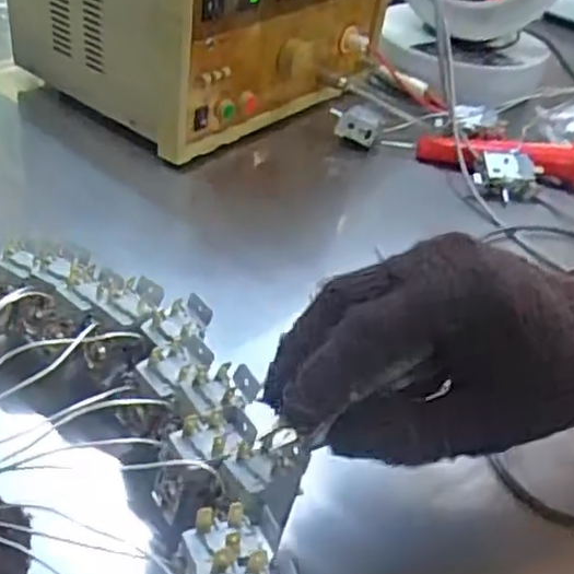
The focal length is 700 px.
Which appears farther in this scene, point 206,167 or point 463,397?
point 206,167

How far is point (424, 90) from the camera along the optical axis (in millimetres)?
793

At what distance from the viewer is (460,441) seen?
11.71 inches

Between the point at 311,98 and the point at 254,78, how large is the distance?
0.104 m

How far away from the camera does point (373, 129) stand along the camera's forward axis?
26.99 inches

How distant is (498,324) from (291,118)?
483 millimetres

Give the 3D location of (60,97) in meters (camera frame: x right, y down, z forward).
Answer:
(-0.222, -0.185, 0.670)

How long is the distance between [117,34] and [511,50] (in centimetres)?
48.5

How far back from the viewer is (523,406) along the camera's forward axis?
29.6 cm

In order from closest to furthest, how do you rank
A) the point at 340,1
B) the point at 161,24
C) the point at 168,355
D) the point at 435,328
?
the point at 435,328 < the point at 168,355 < the point at 161,24 < the point at 340,1

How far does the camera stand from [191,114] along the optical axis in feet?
1.991

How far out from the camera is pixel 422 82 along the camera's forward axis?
788 mm

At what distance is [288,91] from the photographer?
0.711 metres

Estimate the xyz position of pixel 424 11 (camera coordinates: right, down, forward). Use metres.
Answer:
(0.157, -0.320, 0.837)

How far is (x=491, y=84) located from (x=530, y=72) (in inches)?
2.45

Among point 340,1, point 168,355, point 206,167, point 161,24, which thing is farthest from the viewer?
point 340,1

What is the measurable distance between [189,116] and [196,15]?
87 mm

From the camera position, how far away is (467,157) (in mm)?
683

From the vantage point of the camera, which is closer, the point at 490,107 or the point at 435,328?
the point at 435,328

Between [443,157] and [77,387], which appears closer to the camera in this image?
[77,387]

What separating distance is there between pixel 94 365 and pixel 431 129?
1.486ft

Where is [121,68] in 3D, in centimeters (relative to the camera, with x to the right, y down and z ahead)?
(-14.4, -18.9, 59.7)

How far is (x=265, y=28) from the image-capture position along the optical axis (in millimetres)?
649
